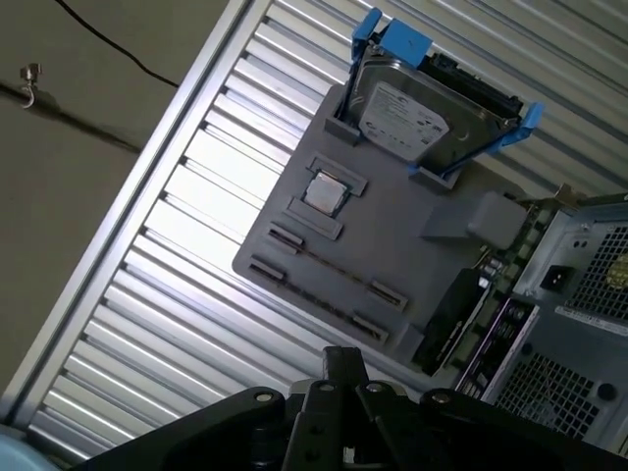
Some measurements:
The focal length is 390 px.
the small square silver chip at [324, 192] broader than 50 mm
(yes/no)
No
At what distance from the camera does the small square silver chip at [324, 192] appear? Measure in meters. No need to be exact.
It's roughly 0.36 m from the lens.
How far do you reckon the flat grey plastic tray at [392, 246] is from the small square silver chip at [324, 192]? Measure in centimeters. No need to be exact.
Roughly 8 cm.
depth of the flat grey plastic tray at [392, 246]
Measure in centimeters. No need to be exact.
About 37 cm from the camera.
